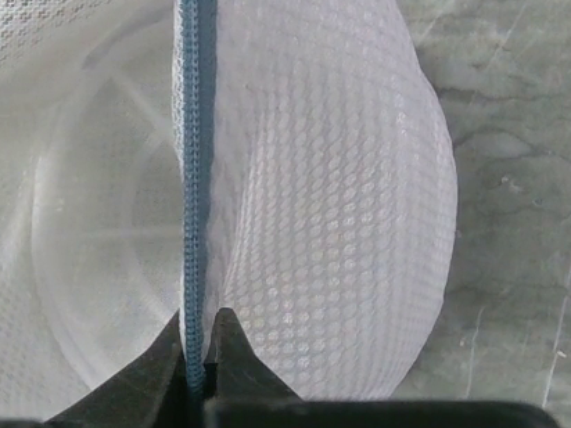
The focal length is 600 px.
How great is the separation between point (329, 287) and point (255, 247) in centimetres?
2.5

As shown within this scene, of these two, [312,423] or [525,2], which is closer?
[312,423]

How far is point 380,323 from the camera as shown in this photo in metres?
0.158

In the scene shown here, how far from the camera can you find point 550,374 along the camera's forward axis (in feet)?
0.621

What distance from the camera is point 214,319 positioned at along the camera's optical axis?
12.8 cm

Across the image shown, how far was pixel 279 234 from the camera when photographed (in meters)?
0.131

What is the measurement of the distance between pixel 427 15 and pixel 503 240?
2.92 inches

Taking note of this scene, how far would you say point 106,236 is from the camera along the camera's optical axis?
20.9 centimetres

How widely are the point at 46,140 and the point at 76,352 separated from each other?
0.240 ft

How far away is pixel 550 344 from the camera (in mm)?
189

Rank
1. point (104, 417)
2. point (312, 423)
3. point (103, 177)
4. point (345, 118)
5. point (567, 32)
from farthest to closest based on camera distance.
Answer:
point (103, 177) → point (567, 32) → point (345, 118) → point (104, 417) → point (312, 423)

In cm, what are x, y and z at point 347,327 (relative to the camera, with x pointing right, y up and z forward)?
(1.5, -2.9, 15.1)

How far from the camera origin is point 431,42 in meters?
0.197

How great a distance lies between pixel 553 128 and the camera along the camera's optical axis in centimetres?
18.5

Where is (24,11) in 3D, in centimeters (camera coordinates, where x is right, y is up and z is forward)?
(-6.7, 5.2, 15.1)

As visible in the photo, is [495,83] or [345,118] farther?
[495,83]

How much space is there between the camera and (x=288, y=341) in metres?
0.143

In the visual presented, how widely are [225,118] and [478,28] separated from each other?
112 millimetres

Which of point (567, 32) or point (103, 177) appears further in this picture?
point (103, 177)

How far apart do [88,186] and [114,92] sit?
3.4 cm

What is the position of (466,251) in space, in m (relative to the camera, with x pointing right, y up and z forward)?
(0.057, -0.012, 0.197)

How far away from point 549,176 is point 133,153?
0.438 feet

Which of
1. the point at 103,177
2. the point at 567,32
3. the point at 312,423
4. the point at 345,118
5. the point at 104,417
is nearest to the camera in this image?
the point at 312,423
